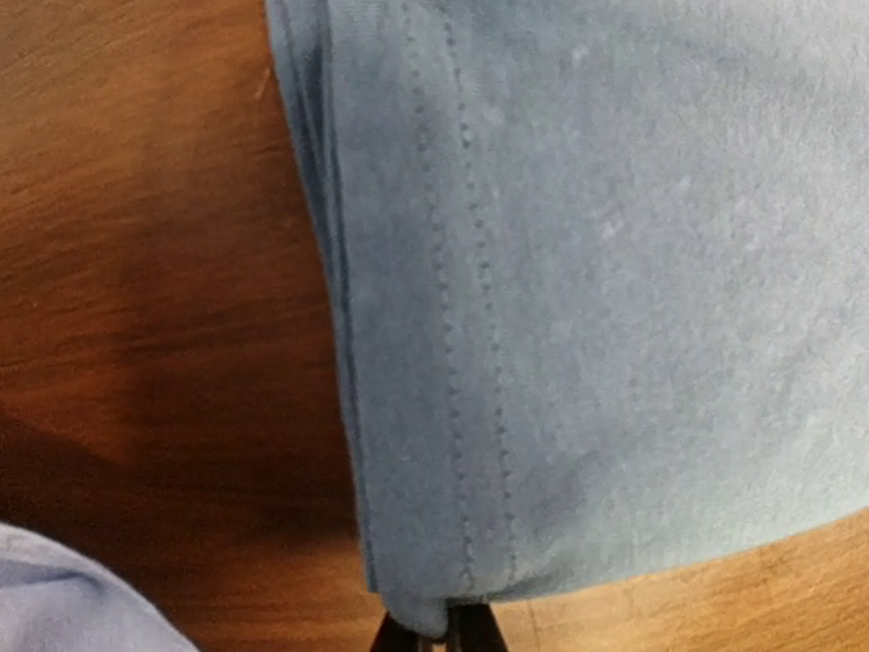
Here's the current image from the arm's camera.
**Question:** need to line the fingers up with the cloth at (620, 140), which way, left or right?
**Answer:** Right

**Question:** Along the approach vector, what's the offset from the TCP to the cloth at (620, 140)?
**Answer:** 2 centimeters

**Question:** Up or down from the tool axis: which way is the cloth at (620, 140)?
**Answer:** Up

